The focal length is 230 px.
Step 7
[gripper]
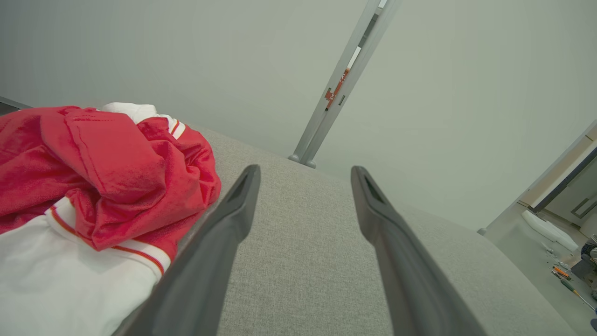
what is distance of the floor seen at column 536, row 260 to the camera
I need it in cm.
186.8 cm.
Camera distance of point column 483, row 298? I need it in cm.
37.0 cm.
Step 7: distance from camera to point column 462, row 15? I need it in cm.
63.3 cm.
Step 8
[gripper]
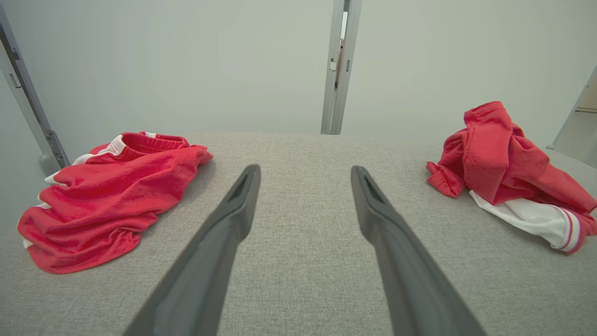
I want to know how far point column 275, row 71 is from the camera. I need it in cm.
73.7 cm.
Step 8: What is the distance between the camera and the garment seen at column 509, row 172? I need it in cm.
28.0 cm.
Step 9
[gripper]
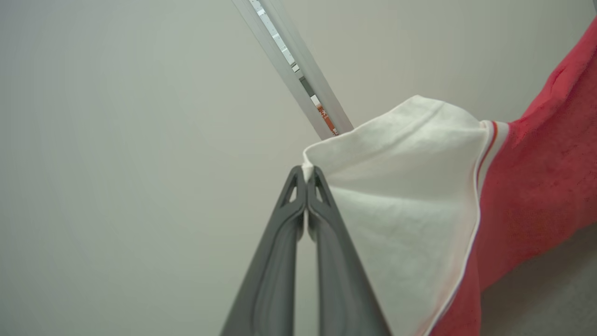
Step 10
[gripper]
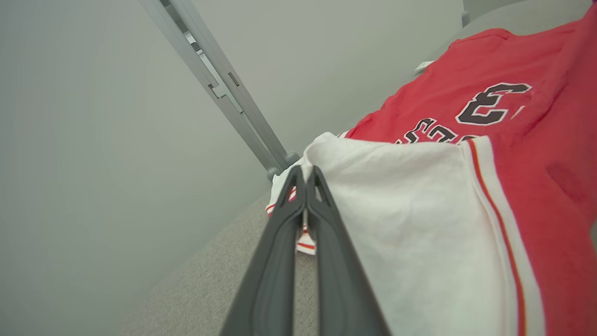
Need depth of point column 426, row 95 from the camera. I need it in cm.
30.3 cm.
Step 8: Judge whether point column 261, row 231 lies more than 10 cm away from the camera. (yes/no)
Yes.
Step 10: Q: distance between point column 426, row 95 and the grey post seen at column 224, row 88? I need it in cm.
42.2 cm.
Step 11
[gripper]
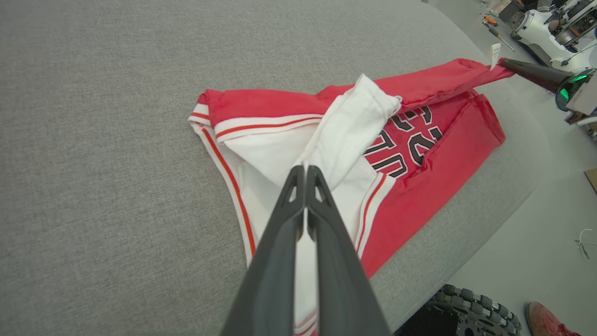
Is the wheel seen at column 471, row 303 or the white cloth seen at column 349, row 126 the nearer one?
The white cloth.
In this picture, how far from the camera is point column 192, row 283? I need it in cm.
15.6 cm.
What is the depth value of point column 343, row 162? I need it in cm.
14.5 cm.
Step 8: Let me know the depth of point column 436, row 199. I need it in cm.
31.9 cm.
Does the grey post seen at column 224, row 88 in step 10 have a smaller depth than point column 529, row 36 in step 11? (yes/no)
Yes.
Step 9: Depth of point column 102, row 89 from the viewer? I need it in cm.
43.6 cm.
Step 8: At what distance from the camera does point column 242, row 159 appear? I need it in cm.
39.0 cm.
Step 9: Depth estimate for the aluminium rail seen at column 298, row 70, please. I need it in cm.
51.6 cm.
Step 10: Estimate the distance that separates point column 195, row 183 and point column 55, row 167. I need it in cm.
25.7 cm.
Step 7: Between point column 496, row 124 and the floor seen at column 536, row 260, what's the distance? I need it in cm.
199.3 cm.
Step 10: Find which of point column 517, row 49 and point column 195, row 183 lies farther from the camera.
Point column 195, row 183.
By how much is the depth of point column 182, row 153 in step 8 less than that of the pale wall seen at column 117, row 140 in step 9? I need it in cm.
17.4 cm.
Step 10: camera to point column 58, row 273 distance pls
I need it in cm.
45.3 cm.
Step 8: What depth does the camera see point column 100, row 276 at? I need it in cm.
20.7 cm.
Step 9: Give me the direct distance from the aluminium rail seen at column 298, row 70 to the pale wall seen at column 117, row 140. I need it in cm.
40.7 cm.
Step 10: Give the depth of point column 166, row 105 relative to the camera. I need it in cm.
48.3 cm.
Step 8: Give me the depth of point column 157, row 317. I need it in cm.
5.0 cm.
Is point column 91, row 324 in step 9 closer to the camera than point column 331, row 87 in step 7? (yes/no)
Yes.
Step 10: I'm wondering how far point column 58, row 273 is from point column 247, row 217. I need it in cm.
49.2 cm.
